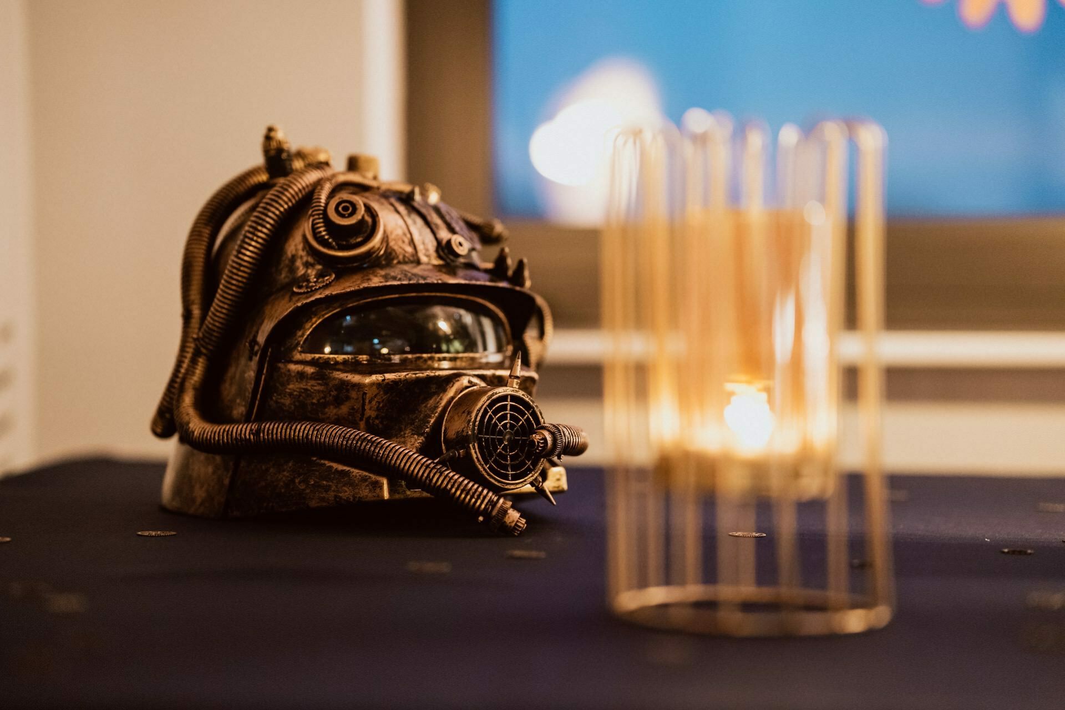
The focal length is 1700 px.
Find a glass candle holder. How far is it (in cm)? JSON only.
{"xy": [743, 378], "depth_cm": 84.9}
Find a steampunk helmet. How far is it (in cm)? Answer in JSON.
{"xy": [354, 350], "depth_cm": 106.9}
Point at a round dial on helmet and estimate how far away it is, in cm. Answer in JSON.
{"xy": [494, 436], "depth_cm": 102.3}
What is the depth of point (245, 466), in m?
1.080
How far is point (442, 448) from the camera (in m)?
1.045
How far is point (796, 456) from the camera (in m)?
0.829
